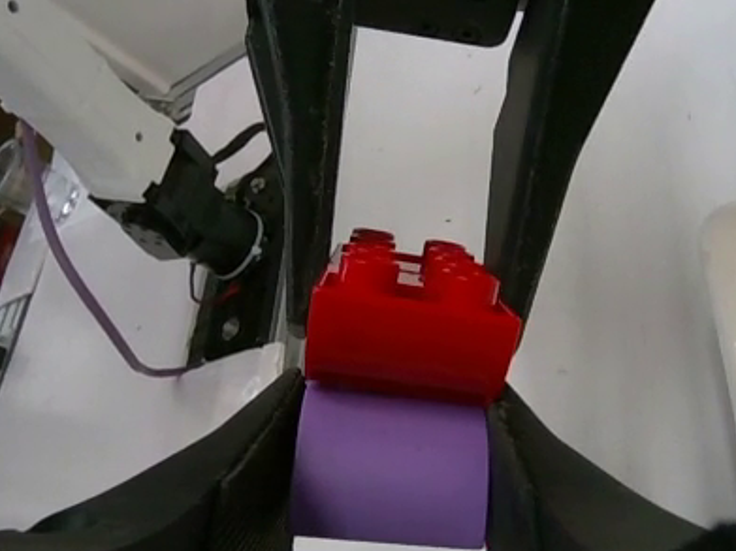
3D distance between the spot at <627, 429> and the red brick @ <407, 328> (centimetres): 29.8
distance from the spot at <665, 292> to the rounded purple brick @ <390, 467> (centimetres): 32.1
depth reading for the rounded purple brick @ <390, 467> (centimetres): 11.3
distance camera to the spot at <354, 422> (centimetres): 11.6
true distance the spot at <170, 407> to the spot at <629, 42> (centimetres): 59.0
